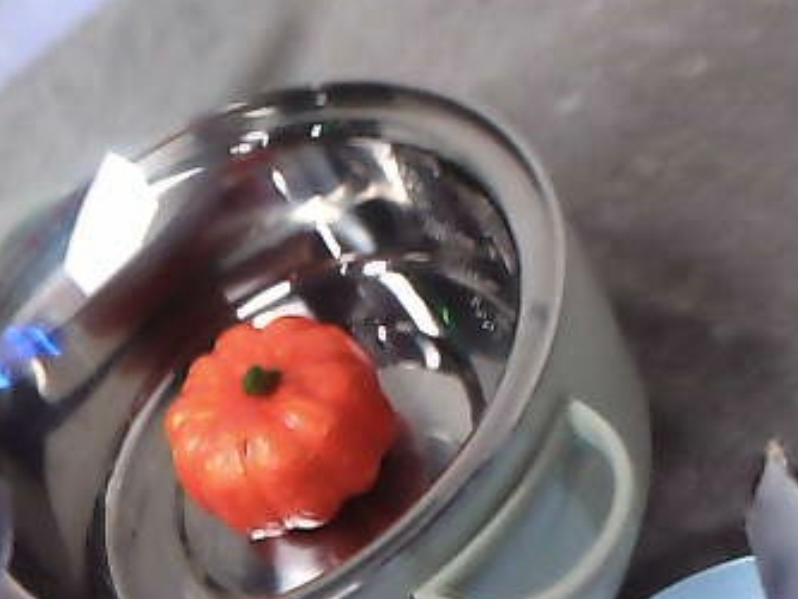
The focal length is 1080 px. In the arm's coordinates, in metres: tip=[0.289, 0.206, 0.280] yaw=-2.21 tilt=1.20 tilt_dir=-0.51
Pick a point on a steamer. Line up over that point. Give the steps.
Steamer: at (554, 492)
Going straight down, the gripper lands: below the image
Gap right in the image ≈ 0.003 m
Gap up in the image ≈ 0.100 m
Image right, in the arm's axes = (cos(yaw), sin(yaw)) = (cos(-2.21), sin(-2.21)) = (-0.597, -0.803)
Image up, in the arm's axes = (-sin(yaw), cos(yaw)) = (0.803, -0.597)
Move = gap right · image right + gap up · image up = 0.003 · (-0.597, -0.803) + 0.100 · (0.803, -0.597) = (0.079, -0.062) m
Goal = tip + move = (0.289, 0.206) + (0.079, -0.062) = (0.368, 0.144) m
Distance to move = √(0.079² + (-0.062)²) = 0.100 m
Already lined up (within 0.02 m)? 0.100 ≥ 0.02, so no
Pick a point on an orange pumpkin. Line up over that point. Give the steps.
Orange pumpkin: at (279, 420)
Going straight down, the gripper lands: below the image
Gap right in the image ≈ -0.088 m
Gap up in the image ≈ 0.153 m
Image right, in the arm's axes = (cos(yaw), sin(yaw)) = (cos(-2.21), sin(-2.21)) = (-0.597, -0.803)
Image up, in the arm's axes = (-sin(yaw), cos(yaw)) = (0.803, -0.597)
Move = gap right · image right + gap up · image up = -0.088 · (-0.597, -0.803) + 0.153 · (0.803, -0.597) = (0.175, -0.021) m
Goal = tip + move = (0.289, 0.206) + (0.175, -0.021) = (0.464, 0.185) m
Distance to move = √(0.175² + (-0.021)²) = 0.176 m
Already lined up (within 0.02 m)? 0.176 ≥ 0.02, so no
